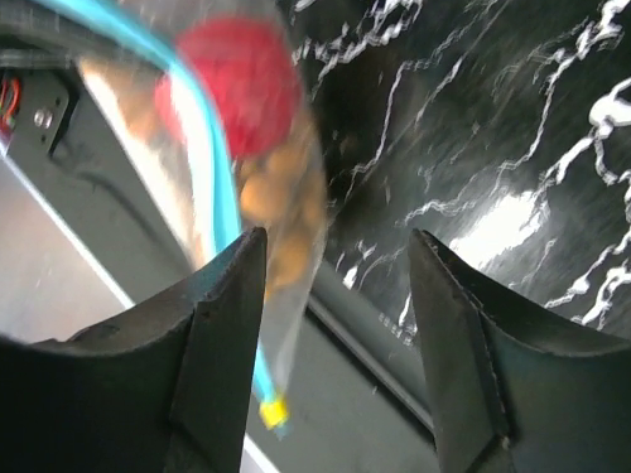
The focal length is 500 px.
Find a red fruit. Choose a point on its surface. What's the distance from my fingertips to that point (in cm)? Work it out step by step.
Where the fingertips would meet: pixel (336, 240), depth ≈ 14.9 cm
Red fruit: pixel (237, 56), depth ≈ 21.0 cm
Forward = object depth − fingertip depth = 21.0 − 14.9 = 6.1 cm
Right of the fingertips ≈ -4.2 cm
Down from the fingertips ≈ -7.0 cm
Distance = √(forward² + right² + down²) = √(6.1² + (-4.2)² + (-7.0)²) = 10.2 cm
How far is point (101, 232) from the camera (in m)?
0.416
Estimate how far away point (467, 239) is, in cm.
28.3
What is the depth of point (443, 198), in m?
0.286
